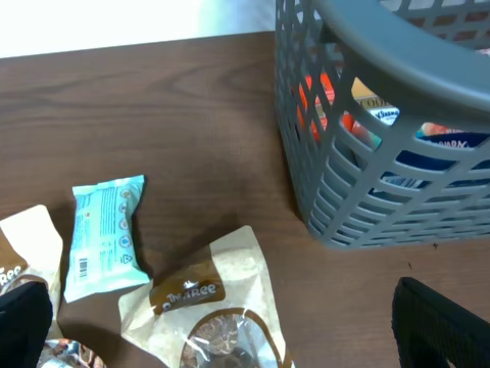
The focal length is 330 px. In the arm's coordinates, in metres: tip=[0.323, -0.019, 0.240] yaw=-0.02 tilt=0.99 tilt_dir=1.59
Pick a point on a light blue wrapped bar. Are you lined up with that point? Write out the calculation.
Light blue wrapped bar: at (107, 235)
Going straight down, the gripper lands at: (217, 353)
Gap right in the picture ≈ -0.112 m
Gap up in the picture ≈ 0.107 m
Picture right, in the arm's axes = (cos(yaw), sin(yaw)) = (cos(-0.02), sin(-0.02)) = (1.000, -0.020)
Picture up, in the arm's axes = (-sin(yaw), cos(yaw)) = (0.020, 1.000)
Move = gap right * picture right + gap up * picture up = -0.112 * (1.000, -0.020) + 0.107 * (0.020, 1.000) = (-0.110, 0.109) m
Target = tip + move = (0.323, -0.019) + (-0.110, 0.109) = (0.213, 0.090) m
Length of the move = sqrt((-0.110)^2 + 0.109^2) = 0.155 m
Lined up (within 0.02 m)? 0.155 >= 0.02, so no
